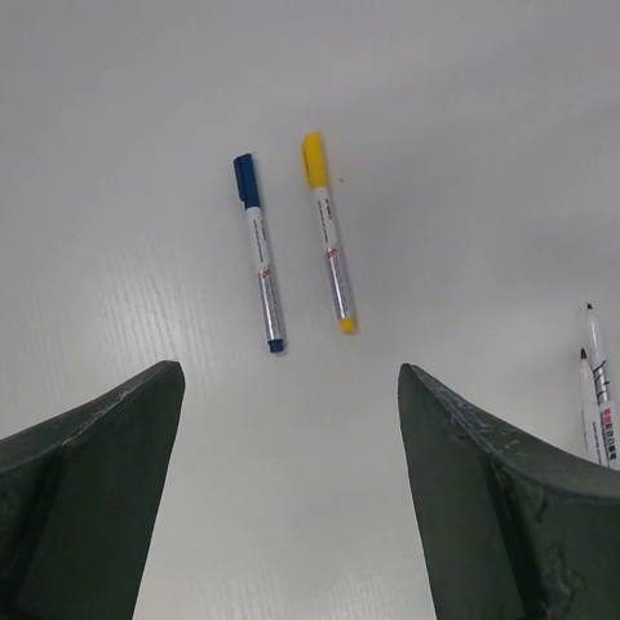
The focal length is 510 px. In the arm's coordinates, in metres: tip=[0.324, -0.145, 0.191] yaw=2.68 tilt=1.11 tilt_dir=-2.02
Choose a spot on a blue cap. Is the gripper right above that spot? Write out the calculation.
Blue cap: at (246, 168)
Where the gripper would land: (323, 410)
Gap right in the image ≈ -0.053 m
Gap up in the image ≈ 0.162 m
Image right, in the arm's axes = (cos(yaw), sin(yaw)) = (cos(2.68), sin(2.68)) = (-0.895, 0.445)
Image up, in the arm's axes = (-sin(yaw), cos(yaw)) = (-0.445, -0.895)
Move = gap right · image right + gap up · image up = -0.053 · (-0.895, 0.445) + 0.162 · (-0.445, -0.895) = (-0.025, -0.169) m
New position = tip + move = (0.324, -0.145) + (-0.025, -0.169) = (0.299, -0.314) m
Distance to move = √((-0.025)² + (-0.169)²) = 0.171 m
Lined up (within 0.02 m)? 0.171 ≥ 0.02, so no
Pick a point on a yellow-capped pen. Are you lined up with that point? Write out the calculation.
Yellow-capped pen: at (311, 147)
Where the gripper would land: (323, 410)
Gap right in the image ≈ -0.007 m
Gap up in the image ≈ 0.176 m
Image right, in the arm's axes = (cos(yaw), sin(yaw)) = (cos(2.68), sin(2.68)) = (-0.895, 0.445)
Image up, in the arm's axes = (-sin(yaw), cos(yaw)) = (-0.445, -0.895)
Move = gap right · image right + gap up · image up = -0.007 · (-0.895, 0.445) + 0.176 · (-0.445, -0.895) = (-0.072, -0.161) m
New position = tip + move = (0.324, -0.145) + (-0.072, -0.161) = (0.252, -0.306) m
Distance to move = √((-0.072)² + (-0.161)²) = 0.176 m
Lined up (within 0.02 m)? 0.176 ≥ 0.02, so no
